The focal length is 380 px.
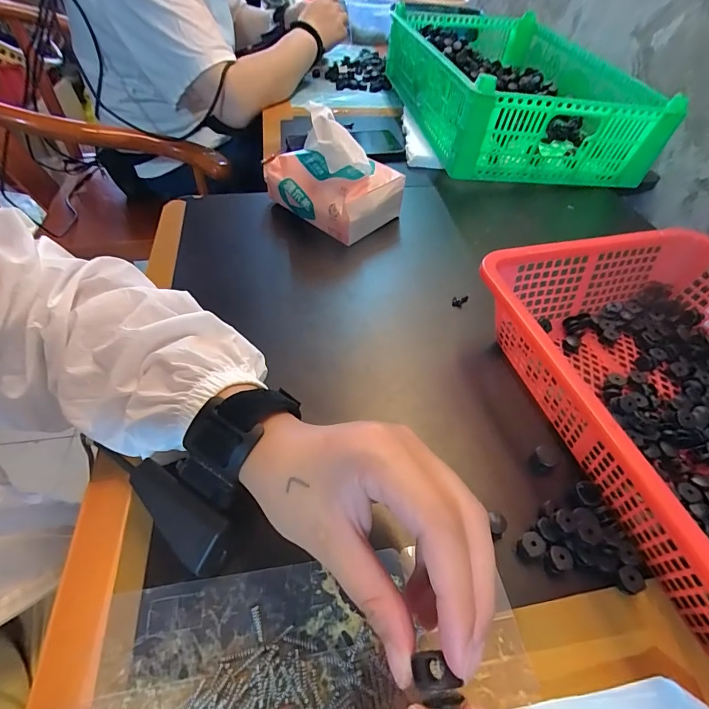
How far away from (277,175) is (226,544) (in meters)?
0.39

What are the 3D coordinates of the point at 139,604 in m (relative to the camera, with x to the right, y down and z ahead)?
(-0.117, 0.135, 0.208)

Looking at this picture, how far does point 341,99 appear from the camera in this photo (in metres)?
0.75

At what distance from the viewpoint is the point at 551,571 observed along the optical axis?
22.9 cm

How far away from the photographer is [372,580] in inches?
6.11

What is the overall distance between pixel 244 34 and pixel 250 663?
1.21 meters

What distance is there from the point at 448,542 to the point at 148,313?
0.22 meters

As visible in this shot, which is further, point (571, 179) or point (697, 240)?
point (571, 179)

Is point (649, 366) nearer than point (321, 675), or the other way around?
point (321, 675)

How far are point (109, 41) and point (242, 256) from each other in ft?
1.65

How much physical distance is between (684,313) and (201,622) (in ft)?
1.44

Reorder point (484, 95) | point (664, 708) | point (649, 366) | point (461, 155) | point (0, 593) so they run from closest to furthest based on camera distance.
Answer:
point (664, 708)
point (0, 593)
point (649, 366)
point (484, 95)
point (461, 155)

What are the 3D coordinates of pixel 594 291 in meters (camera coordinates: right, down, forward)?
(0.220, -0.057, 0.352)

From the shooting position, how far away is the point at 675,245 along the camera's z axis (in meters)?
0.34

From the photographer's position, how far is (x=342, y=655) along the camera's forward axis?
19.6 cm

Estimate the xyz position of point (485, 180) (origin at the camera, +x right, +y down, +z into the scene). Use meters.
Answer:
(0.179, -0.239, 0.528)

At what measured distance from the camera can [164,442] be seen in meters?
0.23

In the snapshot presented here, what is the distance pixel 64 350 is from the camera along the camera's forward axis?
238mm

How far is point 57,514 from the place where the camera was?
1.037 feet

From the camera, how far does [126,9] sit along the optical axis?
0.57 m

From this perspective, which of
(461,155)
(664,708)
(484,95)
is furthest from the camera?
(461,155)

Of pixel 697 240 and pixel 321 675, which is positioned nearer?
pixel 321 675

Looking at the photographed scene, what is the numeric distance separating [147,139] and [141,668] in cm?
75.6
